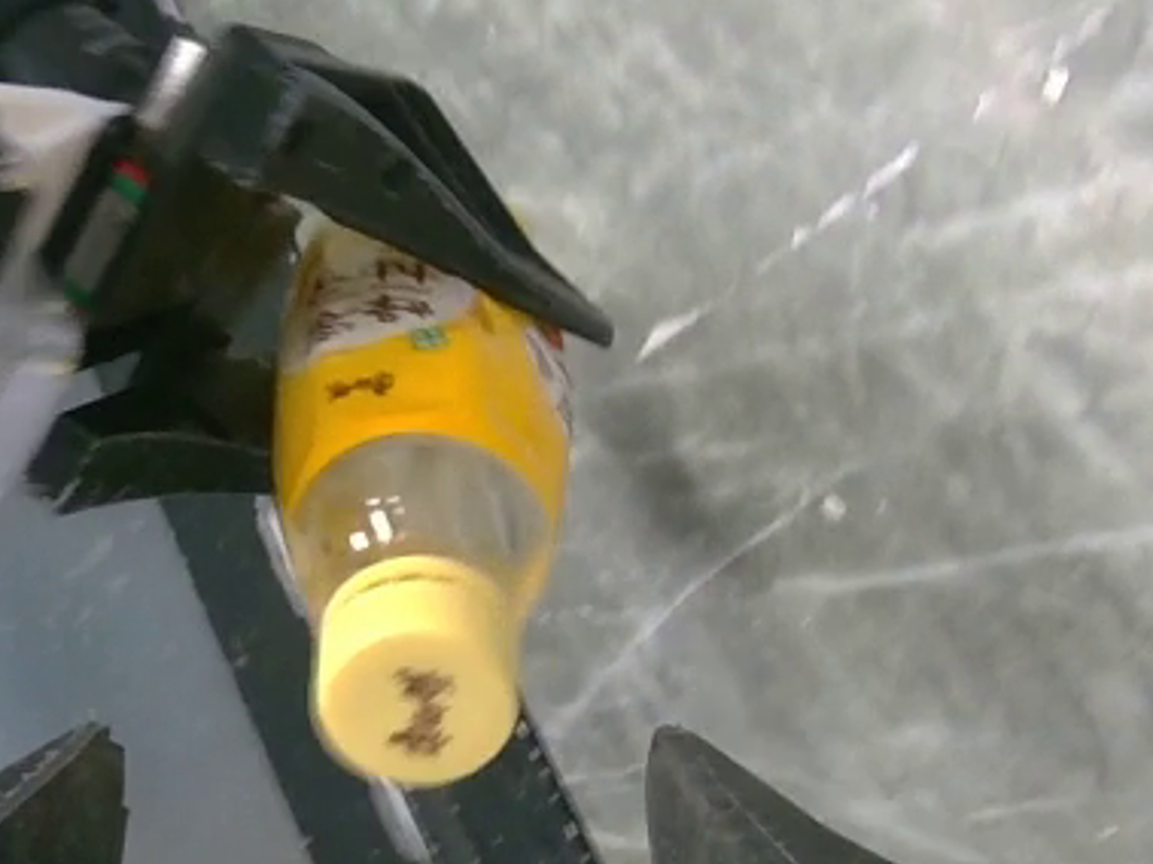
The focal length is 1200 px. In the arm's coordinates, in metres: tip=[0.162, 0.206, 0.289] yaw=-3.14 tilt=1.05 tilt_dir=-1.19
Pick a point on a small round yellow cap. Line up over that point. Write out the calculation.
Small round yellow cap: pixel (415, 695)
Going straight down, the gripper lands at: (499, 737)
Offset right in the image ≈ -0.010 m
Offset up in the image ≈ 0.006 m
Image right, in the arm's axes = (cos(yaw), sin(yaw)) = (cos(-3.14), sin(-3.14)) = (-1.000, -0.002)
Image up, in the arm's axes = (-sin(yaw), cos(yaw)) = (0.002, -1.000)
Move = offset right * image right + offset up * image up = -0.010 * (-1.000, -0.002) + 0.006 * (0.002, -1.000) = (0.010, -0.006) m
New position = tip + move = (0.162, 0.206) + (0.010, -0.006) = (0.172, 0.200) m
Length of the move = sqrt(0.010^2 + (-0.006)^2) = 0.012 m
Lined up to begin with (within 0.02 m)? 0.012 < 0.02, so yes
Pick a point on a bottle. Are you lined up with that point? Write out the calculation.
Bottle: pixel (421, 393)
Going straight down, the gripper lands at: (499, 737)
Offset right in the image ≈ -0.031 m
Offset up in the image ≈ 0.059 m
Image right, in the arm's axes = (cos(yaw), sin(yaw)) = (cos(-3.14), sin(-3.14)) = (-1.000, -0.002)
Image up, in the arm's axes = (-sin(yaw), cos(yaw)) = (0.002, -1.000)
Move = offset right * image right + offset up * image up = -0.031 * (-1.000, -0.002) + 0.059 * (0.002, -1.000) = (0.031, -0.059) m
New position = tip + move = (0.162, 0.206) + (0.031, -0.059) = (0.193, 0.147) m
Length of the move = sqrt(0.031^2 + (-0.059)^2) = 0.067 m
Lined up (within 0.02 m)? 0.067 >= 0.02, so no
